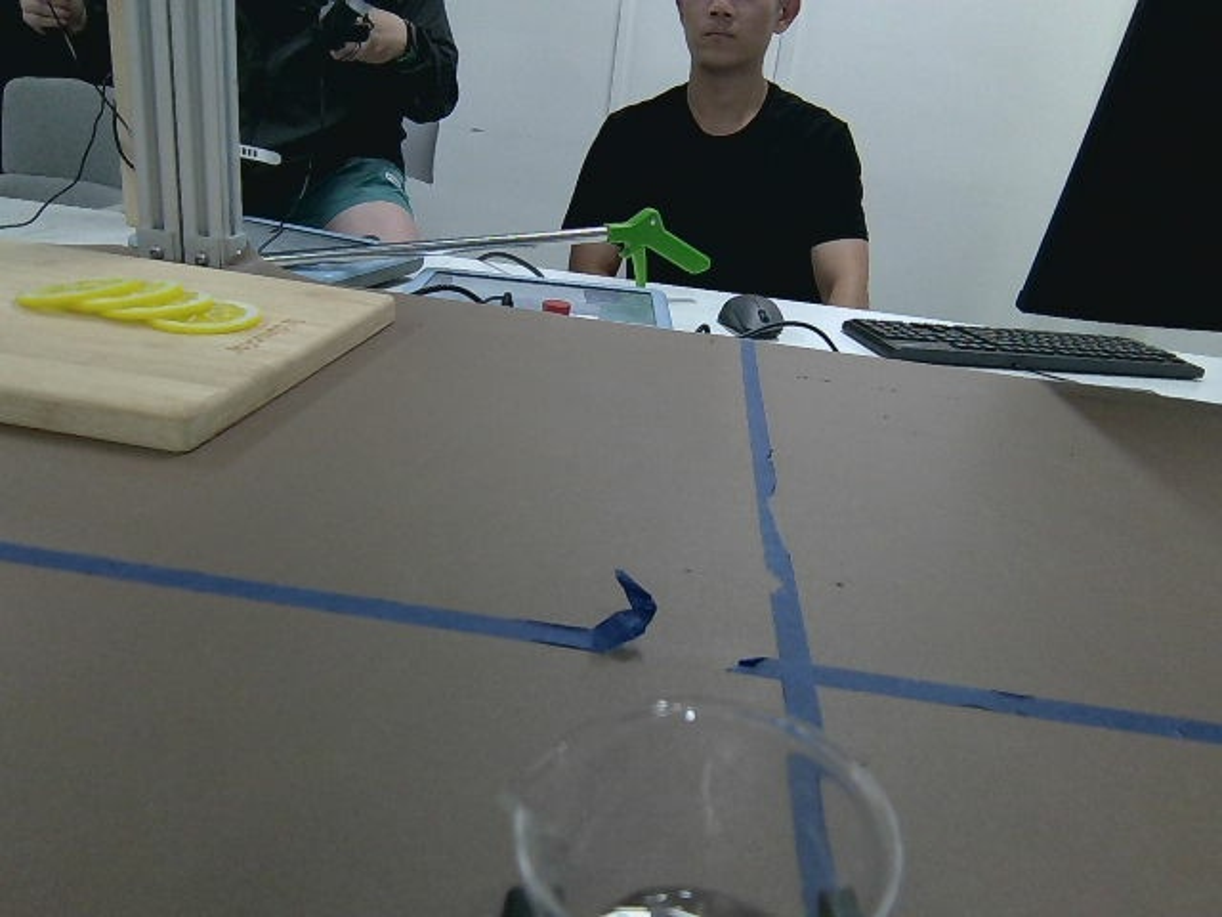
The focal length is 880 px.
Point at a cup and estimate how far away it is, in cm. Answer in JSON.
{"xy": [676, 807], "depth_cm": 21.1}
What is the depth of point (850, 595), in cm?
31.6
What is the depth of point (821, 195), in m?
1.455
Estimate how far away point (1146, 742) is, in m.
0.256
